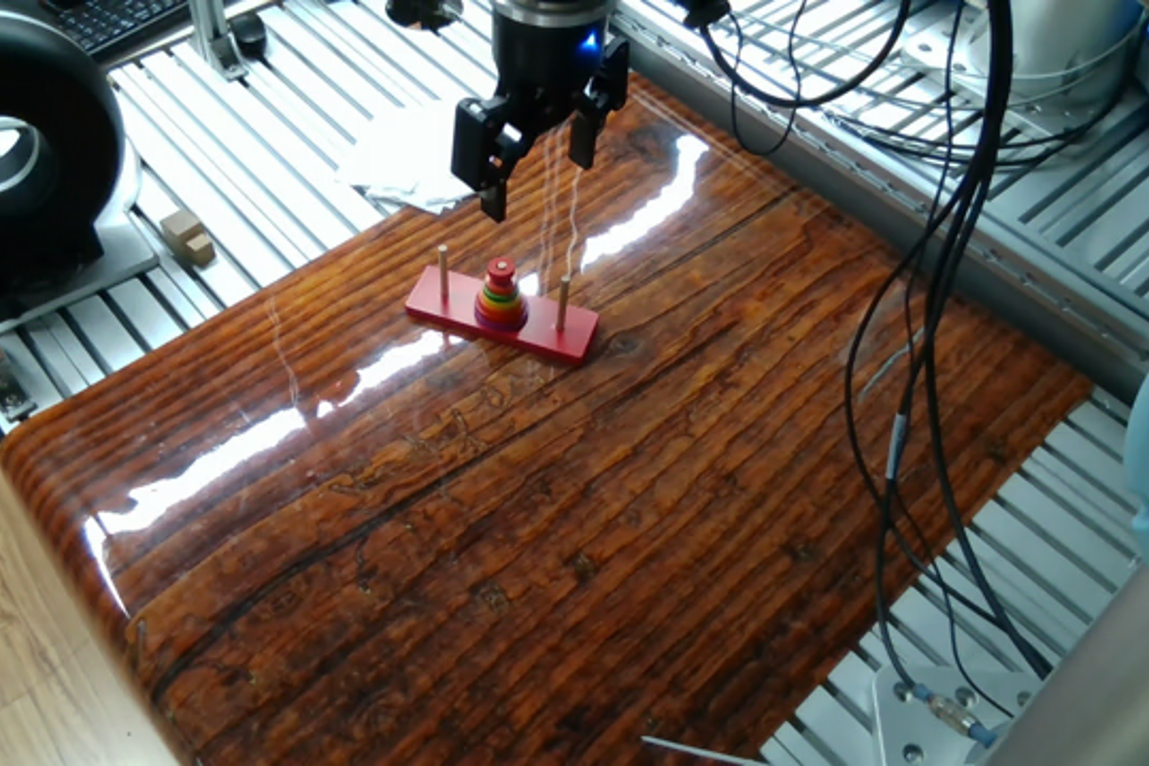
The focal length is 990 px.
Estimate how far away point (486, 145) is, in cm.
65.1
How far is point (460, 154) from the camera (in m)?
0.671
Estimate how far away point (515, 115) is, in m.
0.657
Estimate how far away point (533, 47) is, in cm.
61.2
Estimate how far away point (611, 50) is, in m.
0.690
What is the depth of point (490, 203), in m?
0.705
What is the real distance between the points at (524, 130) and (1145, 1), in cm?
37.5
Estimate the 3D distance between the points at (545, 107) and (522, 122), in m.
0.019
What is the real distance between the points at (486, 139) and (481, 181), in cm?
3.4
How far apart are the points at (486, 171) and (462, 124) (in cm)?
3.6
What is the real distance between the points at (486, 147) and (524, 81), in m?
0.049
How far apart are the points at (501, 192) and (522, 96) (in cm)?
7.5
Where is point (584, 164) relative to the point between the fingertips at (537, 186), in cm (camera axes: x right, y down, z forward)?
3.7, -1.9, 1.4
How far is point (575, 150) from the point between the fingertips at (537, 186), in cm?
4.4
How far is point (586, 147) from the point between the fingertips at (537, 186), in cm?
4.7
